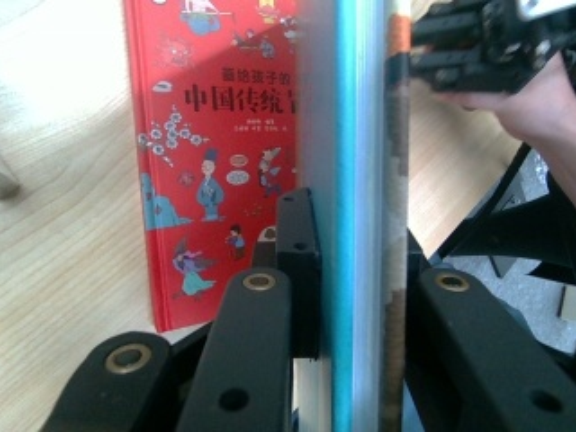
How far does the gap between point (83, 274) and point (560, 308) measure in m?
1.905

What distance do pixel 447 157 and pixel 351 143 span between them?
0.374 meters

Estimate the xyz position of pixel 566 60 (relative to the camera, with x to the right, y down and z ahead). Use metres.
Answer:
(0.221, -0.124, 0.307)

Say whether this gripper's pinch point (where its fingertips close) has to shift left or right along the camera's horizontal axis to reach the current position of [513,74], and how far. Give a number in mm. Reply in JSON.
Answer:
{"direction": "right", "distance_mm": 152}

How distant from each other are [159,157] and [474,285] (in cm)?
22.3

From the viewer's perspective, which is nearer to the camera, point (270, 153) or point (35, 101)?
point (35, 101)

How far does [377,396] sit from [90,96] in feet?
0.818

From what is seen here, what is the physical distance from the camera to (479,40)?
11.33 inches

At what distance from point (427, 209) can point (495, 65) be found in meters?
0.153

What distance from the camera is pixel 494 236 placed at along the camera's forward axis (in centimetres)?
44.8

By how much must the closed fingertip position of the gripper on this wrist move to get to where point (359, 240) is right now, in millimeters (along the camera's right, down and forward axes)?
(1, 2, -46)

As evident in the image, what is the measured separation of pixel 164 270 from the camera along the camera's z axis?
26.0 cm

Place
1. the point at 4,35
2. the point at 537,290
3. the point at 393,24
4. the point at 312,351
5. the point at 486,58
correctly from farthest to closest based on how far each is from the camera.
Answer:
the point at 537,290
the point at 486,58
the point at 4,35
the point at 312,351
the point at 393,24

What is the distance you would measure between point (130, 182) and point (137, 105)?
0.050 meters

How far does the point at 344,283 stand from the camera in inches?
2.67

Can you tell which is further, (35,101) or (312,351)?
(35,101)

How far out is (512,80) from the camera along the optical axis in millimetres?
281

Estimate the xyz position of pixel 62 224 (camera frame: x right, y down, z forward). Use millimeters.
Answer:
(-139, 5, 240)

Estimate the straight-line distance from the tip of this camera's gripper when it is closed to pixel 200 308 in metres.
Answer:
0.188

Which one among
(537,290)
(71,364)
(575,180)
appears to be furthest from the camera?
(537,290)

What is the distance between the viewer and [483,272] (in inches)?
53.90

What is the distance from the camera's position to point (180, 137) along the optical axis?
0.262 meters

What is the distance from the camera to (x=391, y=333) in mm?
66

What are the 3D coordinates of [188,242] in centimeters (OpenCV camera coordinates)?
(-6.8, 1.8, 26.7)

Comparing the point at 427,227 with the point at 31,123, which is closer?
the point at 31,123

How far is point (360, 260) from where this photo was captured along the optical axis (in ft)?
0.216

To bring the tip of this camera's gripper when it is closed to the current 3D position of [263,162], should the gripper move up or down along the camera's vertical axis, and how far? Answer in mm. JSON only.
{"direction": "up", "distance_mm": 41}
